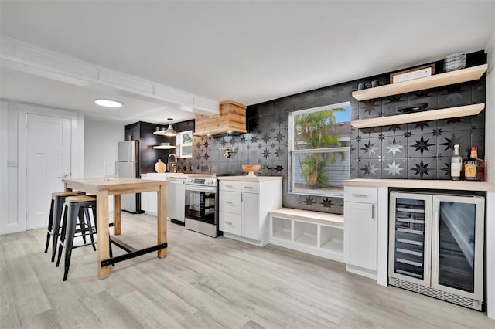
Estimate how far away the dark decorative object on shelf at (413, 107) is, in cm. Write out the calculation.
Edges: (397, 111), (428, 104)
Real span ≈ 33.1 cm
Span in the image = √((428 - 397)² + (111 - 104)²) = 32 px
Focal length ≈ 230 px
Distance from the camera = focal length × real span / span in the image = 230 × 33.1 / 32 = 237.9 cm
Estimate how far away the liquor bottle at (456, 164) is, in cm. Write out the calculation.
Edges: (456, 143), (456, 180)
Real span ≈ 35.8 cm
Span in the image = 180 - 143 = 37 px
Distance from the camera = focal length × real span / span in the image = 230 × 35.8 / 37 = 222.5 cm
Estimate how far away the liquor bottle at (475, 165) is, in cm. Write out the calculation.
Edges: (474, 145), (474, 181)
Real span ≈ 33.0 cm
Span in the image = 181 - 145 = 36 px
Distance from the camera = focal length × real span / span in the image = 230 × 33.0 / 36 = 210.8 cm
